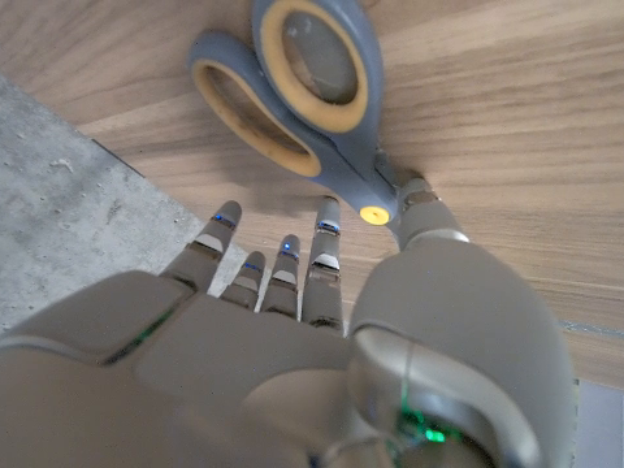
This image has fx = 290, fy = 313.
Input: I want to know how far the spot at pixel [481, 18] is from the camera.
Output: 3.2 in
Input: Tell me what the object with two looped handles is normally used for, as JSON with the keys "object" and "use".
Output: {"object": "scissors", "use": "cutting paper, fabric and other thin materials"}
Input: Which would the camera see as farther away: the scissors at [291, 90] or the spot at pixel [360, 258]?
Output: the spot at pixel [360, 258]
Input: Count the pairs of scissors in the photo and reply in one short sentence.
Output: There is one pair of scissors.
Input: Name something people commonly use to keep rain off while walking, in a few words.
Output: An umbrella
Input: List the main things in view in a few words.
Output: Scissors, robot hand, wooden surface, grey floor
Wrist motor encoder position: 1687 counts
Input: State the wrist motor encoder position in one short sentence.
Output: The wrist motor encoder position is 1687 counts.
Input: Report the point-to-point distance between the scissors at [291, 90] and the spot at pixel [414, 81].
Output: 1.7 in
